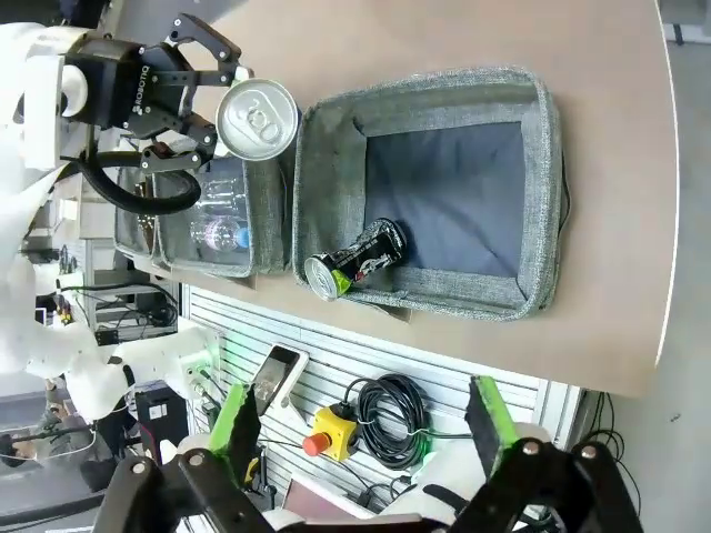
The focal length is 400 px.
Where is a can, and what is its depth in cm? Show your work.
Pixel: (379, 249)
Edges: (310, 285), (403, 233)
Size in pixels = √((403 - 310)² + (285 - 233)²) = 107 px
Real size ≈ 12.0 cm
Depth = focal length · real size / size in pixels = 400 · 12.0 / 107 = 44.9 cm
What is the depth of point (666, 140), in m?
0.277
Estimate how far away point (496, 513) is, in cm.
7.3
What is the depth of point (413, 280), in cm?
45.8
